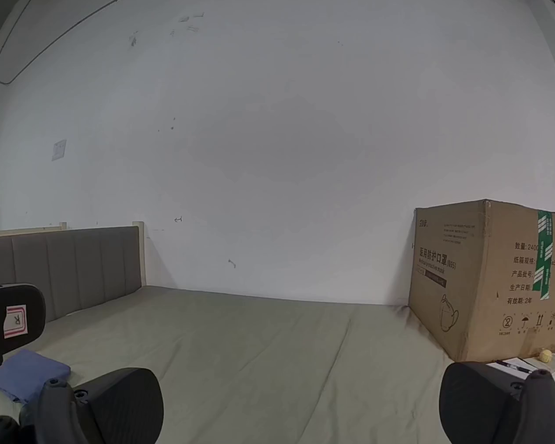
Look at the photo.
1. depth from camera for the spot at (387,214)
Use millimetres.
~1155 mm.
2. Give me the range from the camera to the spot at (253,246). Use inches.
~50.1 in.
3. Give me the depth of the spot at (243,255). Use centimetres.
~128.4 cm.
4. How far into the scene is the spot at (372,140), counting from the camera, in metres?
~1.170 m.
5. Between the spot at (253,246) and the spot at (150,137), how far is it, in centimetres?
~95.5 cm.
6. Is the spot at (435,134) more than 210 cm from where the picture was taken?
No.
